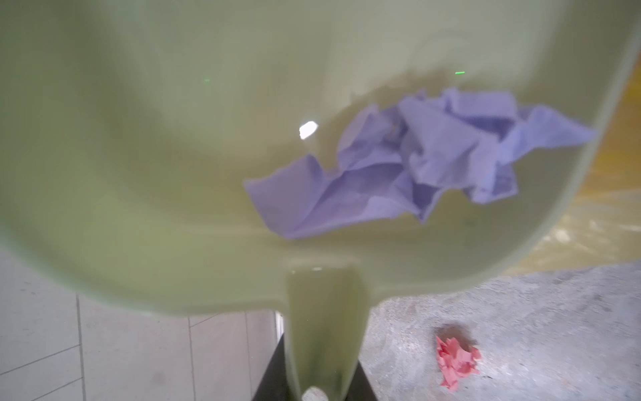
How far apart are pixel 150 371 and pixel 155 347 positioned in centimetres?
2.9

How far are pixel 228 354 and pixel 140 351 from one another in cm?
15.8

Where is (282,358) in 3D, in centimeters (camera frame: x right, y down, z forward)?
(-0.8, 4.2, 6.9)

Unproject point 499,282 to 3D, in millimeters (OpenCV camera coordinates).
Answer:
(254, 87, 298)

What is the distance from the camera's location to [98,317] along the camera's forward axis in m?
0.276

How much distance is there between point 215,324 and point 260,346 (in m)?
0.136

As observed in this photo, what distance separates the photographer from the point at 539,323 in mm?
281

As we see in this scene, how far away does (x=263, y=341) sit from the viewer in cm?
50.0

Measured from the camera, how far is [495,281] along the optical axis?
30.0 centimetres

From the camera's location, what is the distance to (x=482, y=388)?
12.27 inches

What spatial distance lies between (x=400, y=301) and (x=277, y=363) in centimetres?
34.4

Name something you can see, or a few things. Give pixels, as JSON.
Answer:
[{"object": "pale green dustpan", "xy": [138, 156]}]

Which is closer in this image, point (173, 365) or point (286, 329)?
point (286, 329)

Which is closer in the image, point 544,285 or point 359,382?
point 359,382

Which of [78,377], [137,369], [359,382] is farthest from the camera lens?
[137,369]

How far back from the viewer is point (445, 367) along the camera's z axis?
32.0 centimetres

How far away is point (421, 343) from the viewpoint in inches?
13.68

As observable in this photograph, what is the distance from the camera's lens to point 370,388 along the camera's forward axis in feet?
0.209
